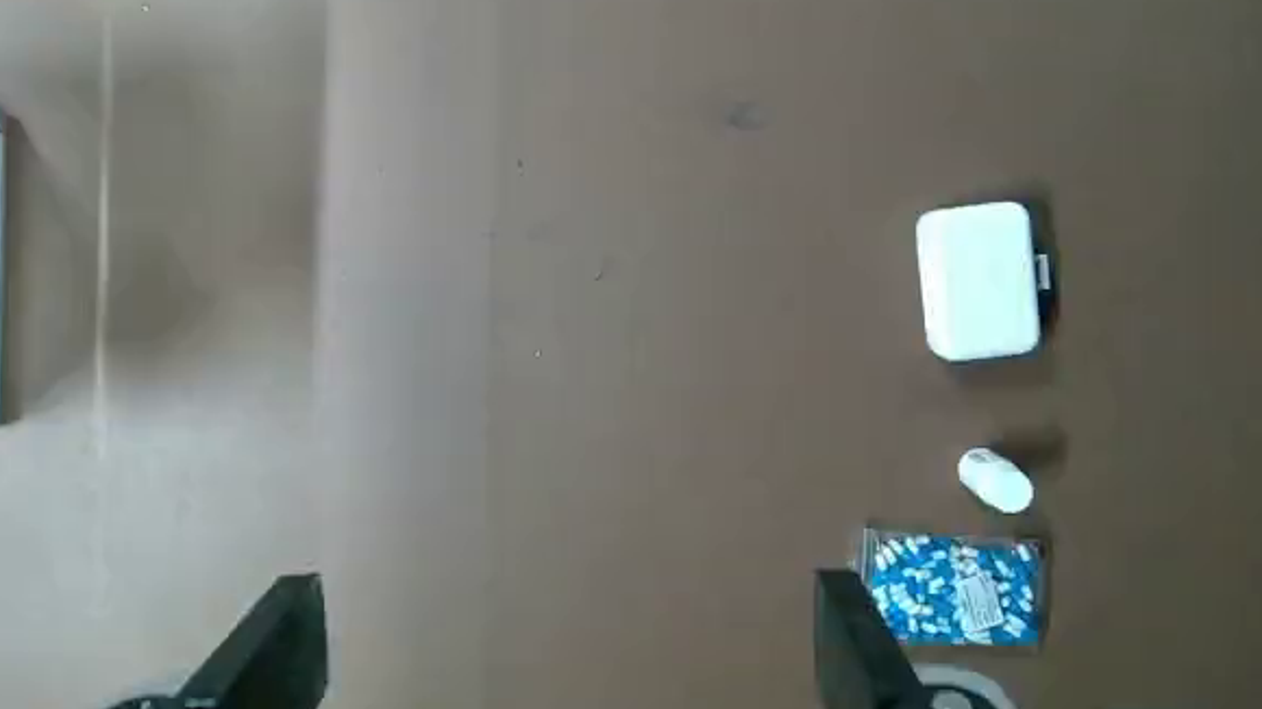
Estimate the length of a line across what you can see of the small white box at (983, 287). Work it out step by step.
True size ≈ 10.9 cm
Edges: (974, 204), (991, 358)
Apparent size = sqrt((991 - 974)^2 + (358 - 204)^2) = 155 px
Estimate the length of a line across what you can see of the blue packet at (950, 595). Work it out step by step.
True size ≈ 8.3 cm
Edges: (947, 644), (954, 536)
Apparent size = sqrt((954 - 947)^2 + (644 - 536)^2) = 108 px
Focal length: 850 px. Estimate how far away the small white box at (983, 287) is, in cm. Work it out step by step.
Depth = focal length * true size / apparent size = 850 * 10.9 / 155 = 59.8 cm
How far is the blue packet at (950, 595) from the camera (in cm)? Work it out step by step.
Depth = focal length * true size / apparent size = 850 * 8.3 / 108 = 65.3 cm
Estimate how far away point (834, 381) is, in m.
0.629
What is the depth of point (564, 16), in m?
0.614
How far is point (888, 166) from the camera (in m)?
0.618
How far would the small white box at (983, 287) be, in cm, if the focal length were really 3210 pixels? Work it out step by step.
Depth = focal length * true size / apparent size = 3210 * 10.9 / 155 = 225.7 cm
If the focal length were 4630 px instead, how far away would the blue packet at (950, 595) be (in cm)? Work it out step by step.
Depth = focal length * true size / apparent size = 4630 * 8.3 / 108 = 355.8 cm
